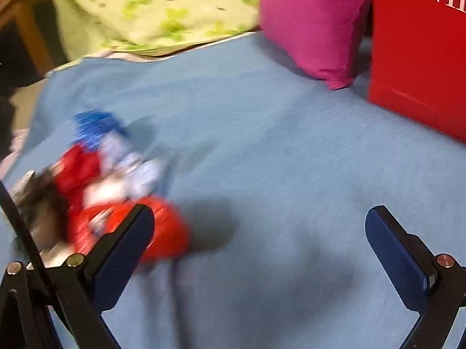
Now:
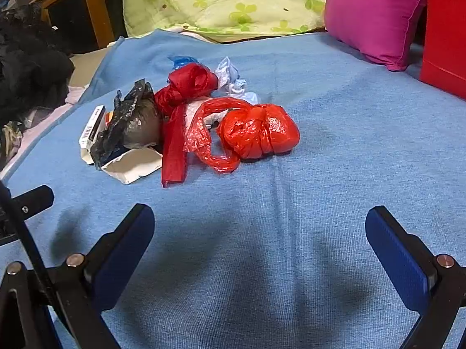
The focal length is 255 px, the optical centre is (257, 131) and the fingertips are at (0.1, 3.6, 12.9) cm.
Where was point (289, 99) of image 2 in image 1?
[196, 159]
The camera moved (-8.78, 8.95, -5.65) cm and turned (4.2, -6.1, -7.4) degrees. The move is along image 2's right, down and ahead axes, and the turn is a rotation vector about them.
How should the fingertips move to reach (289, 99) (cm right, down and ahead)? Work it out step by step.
In image 1: (196, 159)
Lens distortion: small
Corrected for the turn = (196, 159) rotated by (-4.2, 6.1, 7.4) degrees = (219, 171)
Shift in y = 171 − 99 = 72 px
Pixels from centre = 171 − 131 = 40 px
Depth = (focal length × move down − pixels from centre × move ahead) ÷ shift = (255 × 8.95 − 40 × (-5.65)) ÷ 72 = (2282.25 − (-226)) ÷ 72 = 2508.25 ÷ 72 = 34.8 cm
Right of the camera = (x − centre x) × depth ÷ focal length = (289 − 257) × 34.8 ÷ 255 = 4.4 cm
Down from the camera = (y − centre y) × depth ÷ focal length = (99 − 131) × 34.8 ÷ 255 = -4.4 cm
Offset = (right, down, depth) − fingertips = (4.4, -4.4, 34.8) − (0.1, 3.6, 12.9) = (4.3, -8.0, 21.9) cm
Between the fingers? no
